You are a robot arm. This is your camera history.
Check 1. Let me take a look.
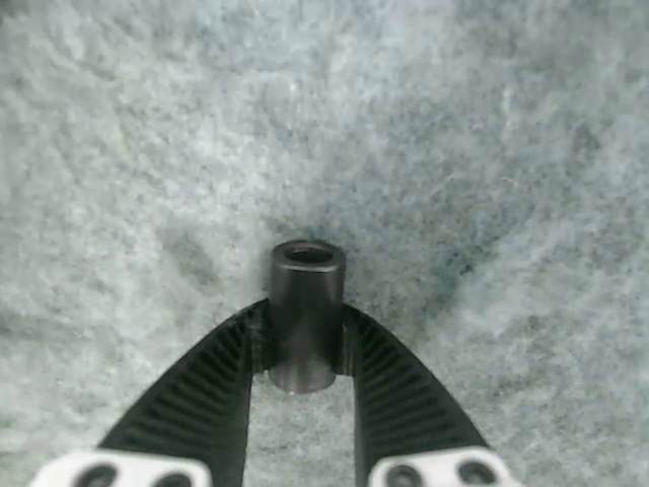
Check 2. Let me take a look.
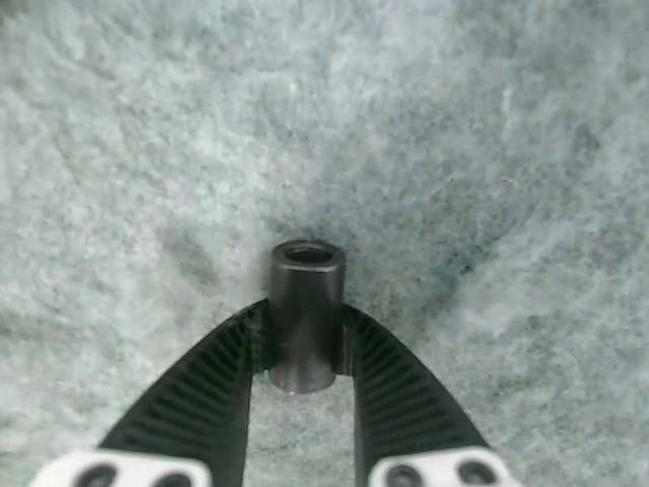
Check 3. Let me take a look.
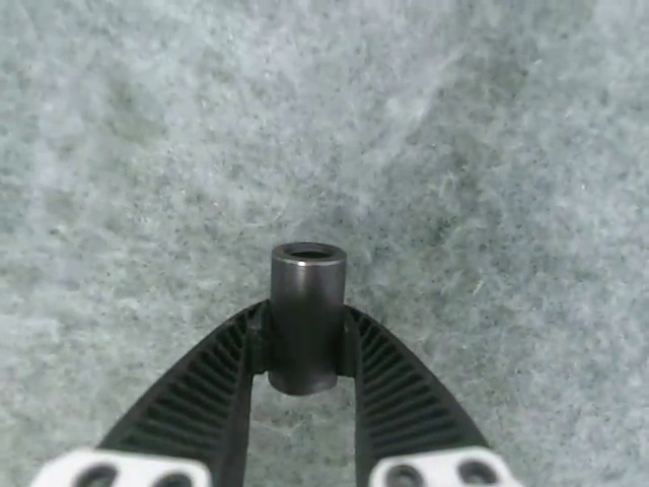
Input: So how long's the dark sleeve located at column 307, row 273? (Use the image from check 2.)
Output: 3.8 cm
